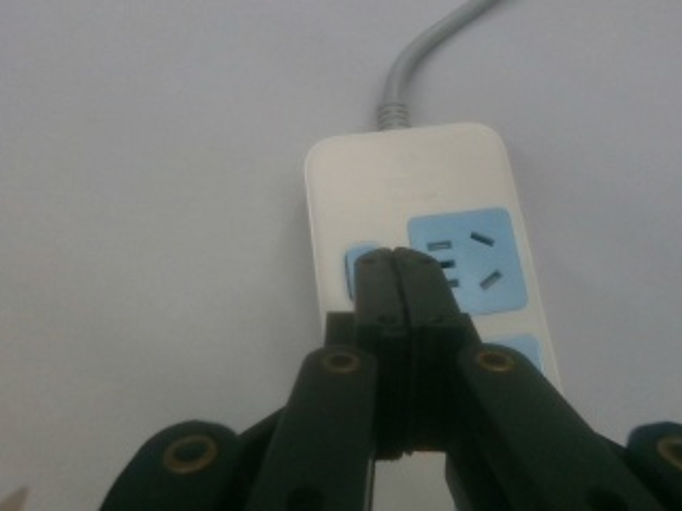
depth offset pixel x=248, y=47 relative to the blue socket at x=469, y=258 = 2.1 in
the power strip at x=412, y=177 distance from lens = 6.2 in
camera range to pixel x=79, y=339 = 6.7 in
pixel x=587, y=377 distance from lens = 6.6 in
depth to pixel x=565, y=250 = 7.1 in
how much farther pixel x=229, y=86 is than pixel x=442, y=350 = 4.8 in
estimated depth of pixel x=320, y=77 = 7.8 in
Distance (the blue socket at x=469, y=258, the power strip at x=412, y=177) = 1.3 in
